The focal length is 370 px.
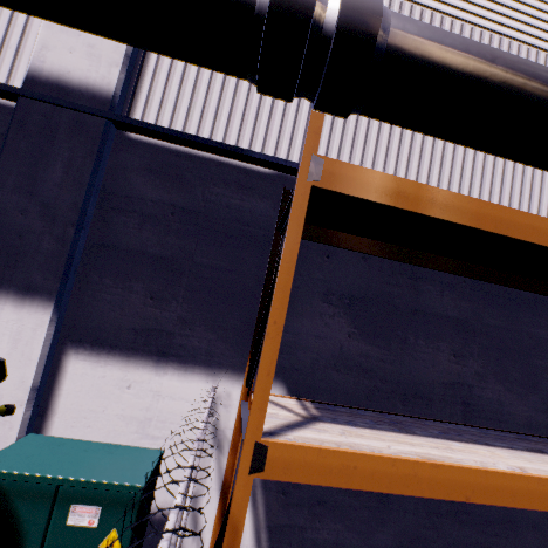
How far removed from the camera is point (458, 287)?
5.00 meters

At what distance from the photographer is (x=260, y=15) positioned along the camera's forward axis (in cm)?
348

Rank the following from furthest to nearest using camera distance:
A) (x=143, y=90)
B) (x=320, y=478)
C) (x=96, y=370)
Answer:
1. (x=143, y=90)
2. (x=96, y=370)
3. (x=320, y=478)

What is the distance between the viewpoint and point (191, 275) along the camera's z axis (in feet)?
15.4

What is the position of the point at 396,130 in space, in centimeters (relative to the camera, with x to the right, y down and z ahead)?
(174, -203, 517)

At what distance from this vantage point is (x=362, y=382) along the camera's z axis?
4731 mm

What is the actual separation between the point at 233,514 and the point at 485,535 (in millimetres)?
4109

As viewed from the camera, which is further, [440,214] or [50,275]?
[50,275]

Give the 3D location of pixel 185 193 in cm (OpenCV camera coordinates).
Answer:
(-106, -99, 480)

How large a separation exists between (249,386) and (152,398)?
1122mm

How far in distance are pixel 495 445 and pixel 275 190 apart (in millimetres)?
3944

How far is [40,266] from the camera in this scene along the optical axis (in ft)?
14.3

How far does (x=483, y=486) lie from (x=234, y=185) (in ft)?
13.5

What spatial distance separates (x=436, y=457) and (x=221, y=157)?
161 inches

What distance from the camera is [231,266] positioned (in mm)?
4747

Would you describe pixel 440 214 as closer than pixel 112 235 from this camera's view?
Yes

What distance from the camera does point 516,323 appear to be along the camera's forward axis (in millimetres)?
5022

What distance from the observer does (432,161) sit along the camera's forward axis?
17.0 ft

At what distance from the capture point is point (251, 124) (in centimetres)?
497

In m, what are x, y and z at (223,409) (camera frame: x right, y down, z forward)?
(-0.59, 1.62, 4.55)

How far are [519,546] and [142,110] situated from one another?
7520mm

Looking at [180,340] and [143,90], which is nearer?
[180,340]

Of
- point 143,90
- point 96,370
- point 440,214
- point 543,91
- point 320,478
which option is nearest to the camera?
point 320,478
